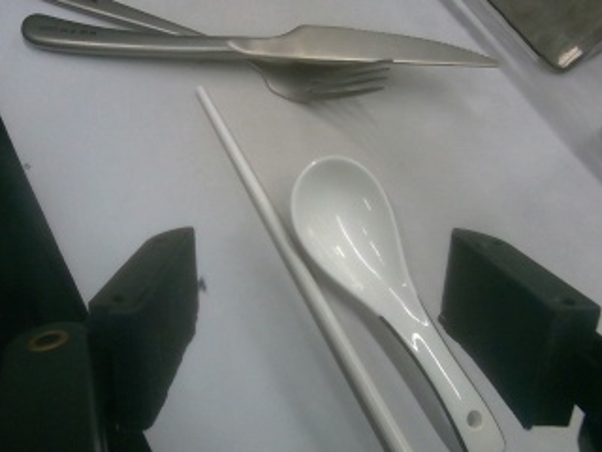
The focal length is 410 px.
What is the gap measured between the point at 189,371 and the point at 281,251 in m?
0.061

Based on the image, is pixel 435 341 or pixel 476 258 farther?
pixel 435 341

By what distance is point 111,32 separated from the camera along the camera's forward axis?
196 mm

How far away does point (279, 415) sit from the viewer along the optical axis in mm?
157

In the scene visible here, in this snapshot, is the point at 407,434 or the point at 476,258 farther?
the point at 407,434

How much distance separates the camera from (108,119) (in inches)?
7.40

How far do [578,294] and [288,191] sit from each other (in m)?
0.130

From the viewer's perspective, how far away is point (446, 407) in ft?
0.503

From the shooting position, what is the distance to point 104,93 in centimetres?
19.2

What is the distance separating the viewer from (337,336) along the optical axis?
0.554 ft

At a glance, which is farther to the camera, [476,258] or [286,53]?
[286,53]

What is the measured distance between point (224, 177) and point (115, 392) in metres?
0.130

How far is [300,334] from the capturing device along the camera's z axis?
0.168m

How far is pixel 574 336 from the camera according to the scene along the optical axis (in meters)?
0.070

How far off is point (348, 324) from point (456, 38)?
0.170 m

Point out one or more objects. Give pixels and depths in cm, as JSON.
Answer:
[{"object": "fork", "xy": [318, 80], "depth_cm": 20.3}, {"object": "white ceramic spoon", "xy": [365, 247], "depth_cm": 17.1}, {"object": "worktop", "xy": [241, 287], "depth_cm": 17.1}, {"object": "knife", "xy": [337, 46], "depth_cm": 19.7}]

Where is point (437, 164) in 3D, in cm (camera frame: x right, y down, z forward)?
(6.6, -3.0, 20.2)

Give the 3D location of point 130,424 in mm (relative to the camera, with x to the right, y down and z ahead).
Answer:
(-28, 33, 67)
